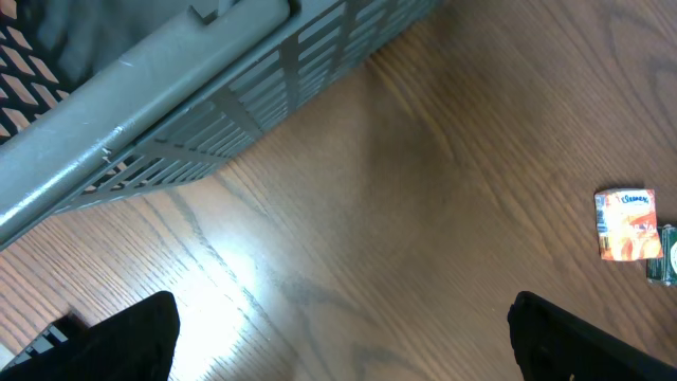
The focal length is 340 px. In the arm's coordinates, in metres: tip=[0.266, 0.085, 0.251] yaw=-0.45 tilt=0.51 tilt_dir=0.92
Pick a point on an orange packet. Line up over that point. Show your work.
Orange packet: pixel (626, 205)
Where the gripper would land: (311, 234)
Gap right in the picture ≈ 0.327 m
Gap up in the picture ≈ 0.034 m
Picture right, in the arm's axes = (cos(yaw), sin(yaw)) = (cos(-0.45), sin(-0.45)) = (0.900, -0.435)
Picture up, in the arm's axes = (-sin(yaw), cos(yaw)) = (0.435, 0.900)
Move = gap right × picture right + gap up × picture up = 0.327 × (0.900, -0.435) + 0.034 × (0.435, 0.900) = (0.309, -0.112) m
New position = tip + move = (0.266, 0.085) + (0.309, -0.112) = (0.575, -0.027) m
Distance to move = √(0.309² + (-0.112)²) = 0.329 m
Lined up before moving (within 0.02 m)? 0.329 ≥ 0.02, so no
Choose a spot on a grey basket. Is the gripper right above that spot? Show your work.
Grey basket: pixel (217, 65)
Where the gripper would land: (311, 234)
Gap right in the picture ≈ -0.039 m
Gap up in the picture ≈ 0.076 m
Picture right, in the arm's axes = (cos(yaw), sin(yaw)) = (cos(-0.45), sin(-0.45)) = (0.900, -0.435)
Picture up, in the arm's axes = (-sin(yaw), cos(yaw)) = (0.435, 0.900)
Move = gap right × picture right + gap up × picture up = -0.039 × (0.900, -0.435) + 0.076 × (0.435, 0.900) = (-0.002, 0.085) m
New position = tip + move = (0.266, 0.085) + (-0.002, 0.085) = (0.264, 0.170) m
Distance to move = √((-0.002)² + 0.085²) = 0.085 m
Lined up (within 0.02 m)? 0.085 ≥ 0.02, so no
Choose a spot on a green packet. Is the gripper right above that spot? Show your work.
Green packet: pixel (661, 268)
Where the gripper would land: (311, 234)
Gap right in the picture ≈ 0.379 m
Gap up in the picture ≈ -0.033 m
Picture right, in the arm's axes = (cos(yaw), sin(yaw)) = (cos(-0.45), sin(-0.45)) = (0.900, -0.435)
Picture up, in the arm's axes = (-sin(yaw), cos(yaw)) = (0.435, 0.900)
Move = gap right × picture right + gap up × picture up = 0.379 × (0.900, -0.435) + (-0.033) × (0.435, 0.900) = (0.327, -0.195) m
New position = tip + move = (0.266, 0.085) + (0.327, -0.195) = (0.593, -0.110) m
Distance to move = √(0.327² + (-0.195)²) = 0.381 m
Lined up (within 0.02 m)? 0.381 ≥ 0.02, so no
